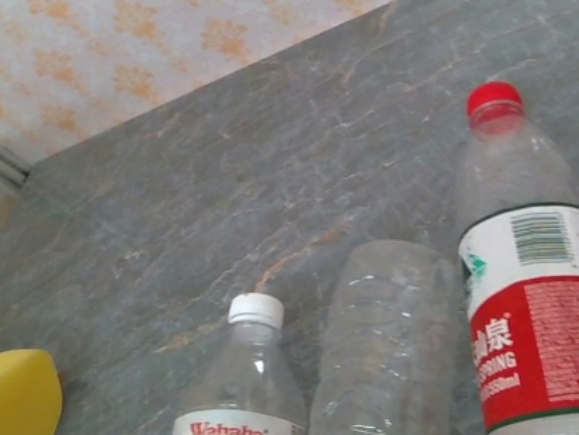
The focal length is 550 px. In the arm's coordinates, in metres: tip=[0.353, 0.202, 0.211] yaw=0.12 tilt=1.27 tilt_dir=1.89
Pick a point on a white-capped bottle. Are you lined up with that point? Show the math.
White-capped bottle: pixel (242, 414)
Spot straight below the gripper: below the picture
Offset right in the picture ~ -0.134 m
Offset up in the picture ~ 0.058 m
Picture right, in the arm's axes = (cos(yaw), sin(yaw)) = (cos(0.12), sin(0.12)) = (0.993, 0.120)
Picture up, in the arm's axes = (-sin(yaw), cos(yaw)) = (-0.120, 0.993)
Move = offset right * picture right + offset up * picture up = -0.134 * (0.993, 0.120) + 0.058 * (-0.120, 0.993) = (-0.140, 0.042) m
Target = tip + move = (0.353, 0.202) + (-0.140, 0.042) = (0.213, 0.244) m
Length of the move = sqrt((-0.140)**2 + 0.042**2) = 0.146 m
Lined up (within 0.02 m)? 0.146 >= 0.02, so no
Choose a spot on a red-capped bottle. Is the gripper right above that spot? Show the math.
Red-capped bottle: pixel (534, 301)
Spot straight below the gripper: below the picture
Offset right in the picture ~ 0.013 m
Offset up in the picture ~ 0.074 m
Picture right, in the arm's axes = (cos(yaw), sin(yaw)) = (cos(0.12), sin(0.12)) = (0.993, 0.120)
Picture up, in the arm's axes = (-sin(yaw), cos(yaw)) = (-0.120, 0.993)
Move = offset right * picture right + offset up * picture up = 0.013 * (0.993, 0.120) + 0.074 * (-0.120, 0.993) = (0.004, 0.075) m
Target = tip + move = (0.353, 0.202) + (0.004, 0.075) = (0.357, 0.277) m
Length of the move = sqrt(0.004**2 + 0.075**2) = 0.075 m
Lined up (within 0.02 m)? 0.075 >= 0.02, so no
